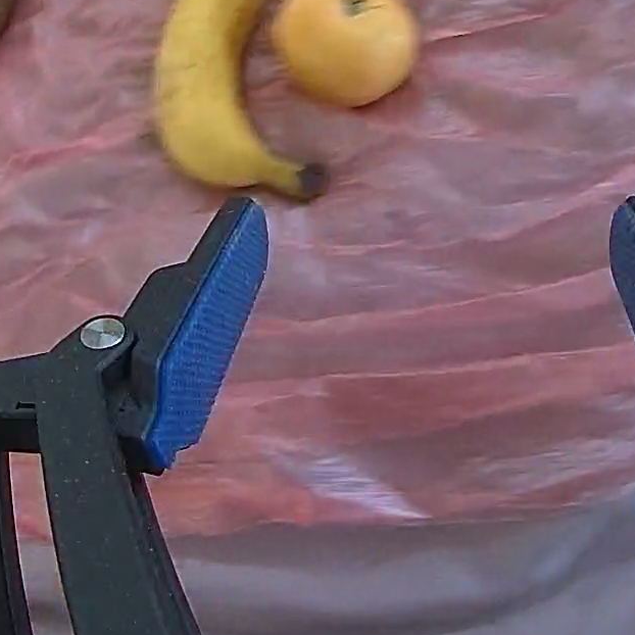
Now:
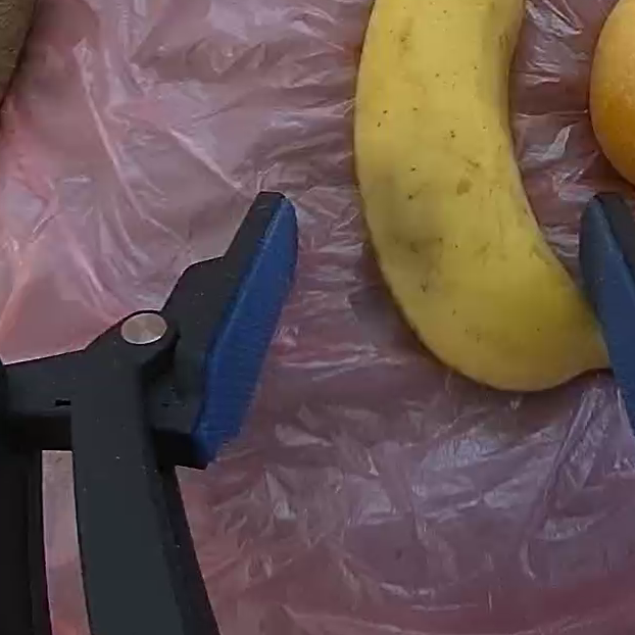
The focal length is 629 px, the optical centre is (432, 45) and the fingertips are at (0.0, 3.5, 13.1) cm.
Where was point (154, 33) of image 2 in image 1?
[74, 12]
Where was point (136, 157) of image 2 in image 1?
[56, 73]
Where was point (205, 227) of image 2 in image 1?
[86, 104]
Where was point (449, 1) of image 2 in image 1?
out of view
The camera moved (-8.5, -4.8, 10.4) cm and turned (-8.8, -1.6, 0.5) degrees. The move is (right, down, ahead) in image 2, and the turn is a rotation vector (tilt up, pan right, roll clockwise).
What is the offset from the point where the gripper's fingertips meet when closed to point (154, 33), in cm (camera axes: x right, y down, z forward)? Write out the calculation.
Same point in image 1: (74, 12)
Lens distortion: large, but it has little effect on this depth
Without the rotation = (74, 12) rotated by (8.8, 1.6, -0.5) degrees = (90, -82)
Shift in y = -82 - 33 = -115 px
Pixels from centre = -82 - 45 = -127 px
Depth = (focal length * move down - pixels from centre * move ahead) / shift = (629 * (-4.8) - (-127) * 10.4) / (-115) = (-3019.2 - (-1320.8)) / (-115) = -1698.4 / (-115) = 14.8 cm
Right of the camera ~ -7.0 cm
Down from the camera ~ -0.3 cm
From the fingertips = (right, down, depth) - fingertips = (-7.0, -0.3, 14.8) - (0.0, 3.5, 13.1) = (-7.0, -3.8, 1.7) cm
Is that point where the fingertips would close? no
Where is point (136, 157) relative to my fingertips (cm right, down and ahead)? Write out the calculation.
Same point in image 1: (56, 73)
Lens distortion: large, but it has little effect on this depth
Without the rotation = (56, 73) rotated by (8.8, 1.6, -0.5) degrees = (78, -20)
Shift in y = -20 - 157 = -177 px
Pixels from centre = -20 - 45 = -65 px
Depth = (focal length * move down - pixels from centre * move ahead) / shift = (629 * (-4.8) - (-65) * 10.4) / (-177) = (-3019.2 - (-676)) / (-177) = -2343.2 / (-177) = 13.2 cm
Right of the camera ~ -6.8 cm
Down from the camera ~ 2.6 cm
From the fingertips = (right, down, depth) - fingertips = (-6.8, 2.6, 13.2) - (0.0, 3.5, 13.1) = (-6.8, -0.9, 0.1) cm
Is that point where the fingertips would close? no
